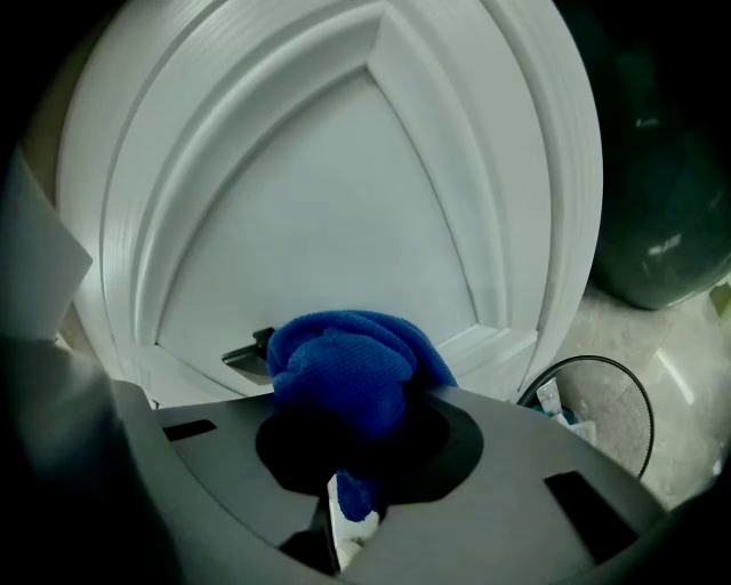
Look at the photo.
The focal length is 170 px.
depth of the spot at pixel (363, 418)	2.3 in
